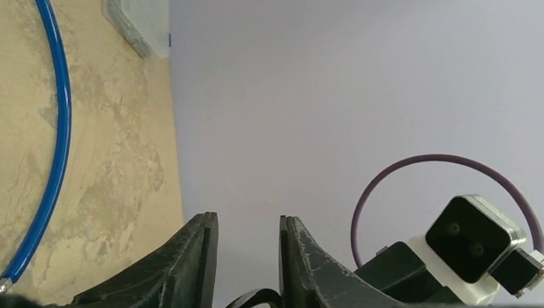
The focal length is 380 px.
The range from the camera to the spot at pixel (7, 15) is 0.353 metres.
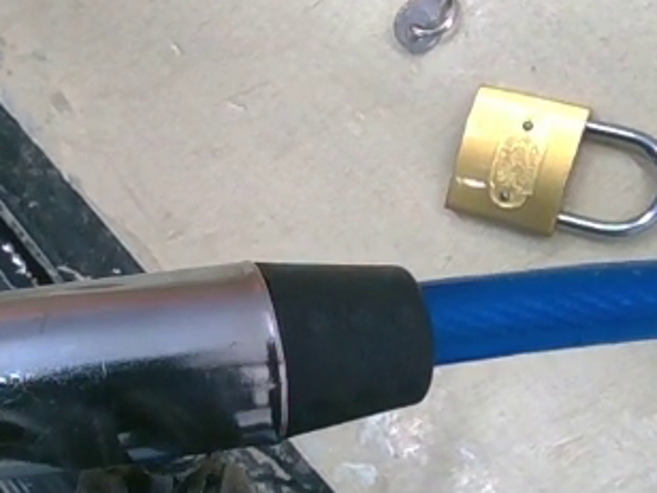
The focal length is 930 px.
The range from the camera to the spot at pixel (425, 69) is 0.289 metres.
